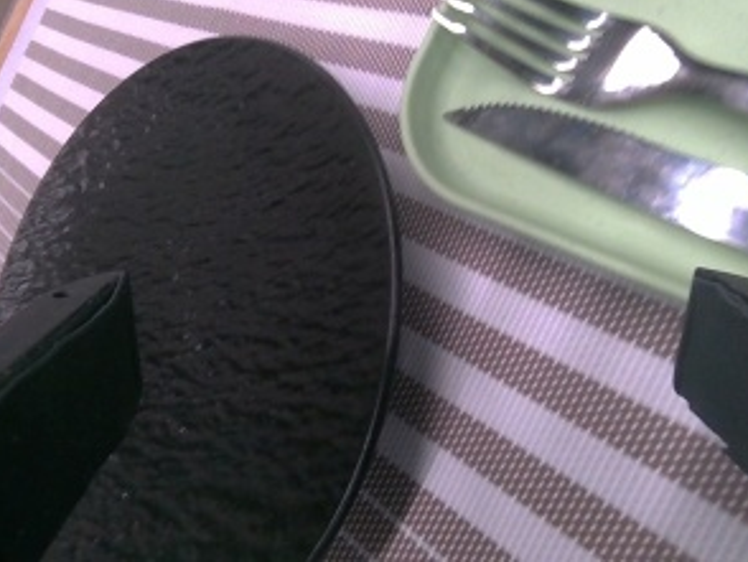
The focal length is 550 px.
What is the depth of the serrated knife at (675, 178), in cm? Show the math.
Actual size ≈ 1.5 cm
Opposite edges: (662, 216), (683, 156)
Size in pixels = √((683 − 662)² + (216 − 156)²) = 64 px
Depth = focal length × actual size / size in pixels = 550 × 1.5 / 64 = 12.9 cm
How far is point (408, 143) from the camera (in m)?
0.15
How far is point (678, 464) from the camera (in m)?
0.12
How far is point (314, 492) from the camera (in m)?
0.14
